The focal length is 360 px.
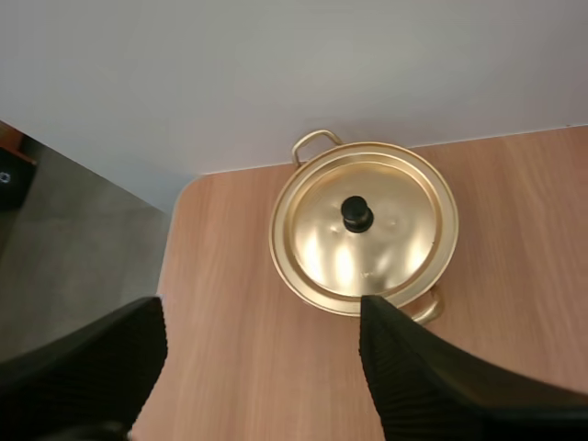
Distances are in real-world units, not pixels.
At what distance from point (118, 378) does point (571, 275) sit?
37.0 cm

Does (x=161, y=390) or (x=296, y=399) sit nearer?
(x=296, y=399)

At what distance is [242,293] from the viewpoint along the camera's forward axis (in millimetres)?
421

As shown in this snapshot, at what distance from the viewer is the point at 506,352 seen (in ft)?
1.02

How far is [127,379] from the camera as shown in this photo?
9.5 cm

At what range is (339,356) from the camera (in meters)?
0.36

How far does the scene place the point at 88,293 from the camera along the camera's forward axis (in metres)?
1.53

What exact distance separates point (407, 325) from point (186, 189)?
1.549 ft

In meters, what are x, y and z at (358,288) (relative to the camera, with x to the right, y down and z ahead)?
(0.049, 0.058, 0.302)

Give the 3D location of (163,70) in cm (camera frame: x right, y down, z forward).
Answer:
(-12.6, -13.7, 32.6)

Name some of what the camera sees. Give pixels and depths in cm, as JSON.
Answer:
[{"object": "pot", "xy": [363, 231], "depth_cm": 31.7}]

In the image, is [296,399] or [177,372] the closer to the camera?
[296,399]

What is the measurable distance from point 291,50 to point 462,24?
0.13 metres

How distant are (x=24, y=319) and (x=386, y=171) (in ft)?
6.18

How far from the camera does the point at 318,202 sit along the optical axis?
1.147ft

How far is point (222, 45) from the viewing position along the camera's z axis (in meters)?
0.30

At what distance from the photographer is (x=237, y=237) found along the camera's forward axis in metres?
0.46
